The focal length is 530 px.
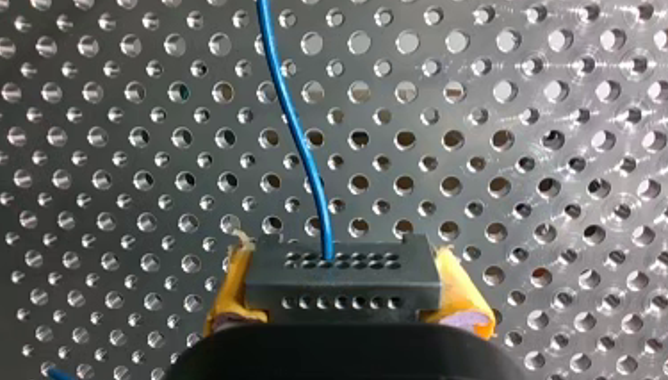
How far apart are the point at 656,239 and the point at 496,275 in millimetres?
67

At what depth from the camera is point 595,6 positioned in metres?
0.21

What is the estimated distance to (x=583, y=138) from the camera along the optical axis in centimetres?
22.2

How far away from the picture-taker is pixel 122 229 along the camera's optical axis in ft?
0.84

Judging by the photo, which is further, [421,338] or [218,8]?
[218,8]

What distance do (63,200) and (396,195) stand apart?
0.16 meters

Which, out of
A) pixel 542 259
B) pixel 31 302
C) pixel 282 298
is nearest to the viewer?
pixel 282 298

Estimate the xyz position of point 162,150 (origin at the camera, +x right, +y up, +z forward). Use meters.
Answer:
(-0.078, 0.018, 0.244)

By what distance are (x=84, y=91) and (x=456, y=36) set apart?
165 millimetres

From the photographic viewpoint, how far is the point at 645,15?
0.21 metres

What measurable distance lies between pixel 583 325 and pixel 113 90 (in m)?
0.24

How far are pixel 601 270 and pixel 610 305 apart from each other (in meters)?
0.02

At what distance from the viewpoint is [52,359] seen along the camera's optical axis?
27.5 centimetres

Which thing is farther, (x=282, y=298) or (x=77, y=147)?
(x=77, y=147)

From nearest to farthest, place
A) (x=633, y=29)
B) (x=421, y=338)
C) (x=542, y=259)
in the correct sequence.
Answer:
1. (x=421, y=338)
2. (x=633, y=29)
3. (x=542, y=259)

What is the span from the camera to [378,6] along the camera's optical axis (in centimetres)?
22.0

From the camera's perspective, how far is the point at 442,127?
22.8cm

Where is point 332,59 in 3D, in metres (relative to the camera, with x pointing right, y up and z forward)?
(-0.001, 0.055, 0.227)

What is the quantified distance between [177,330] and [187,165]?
8.3cm

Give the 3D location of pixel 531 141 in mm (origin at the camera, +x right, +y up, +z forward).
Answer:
(83, 20, 225)

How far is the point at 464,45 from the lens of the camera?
0.22 m

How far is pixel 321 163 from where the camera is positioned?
0.24m
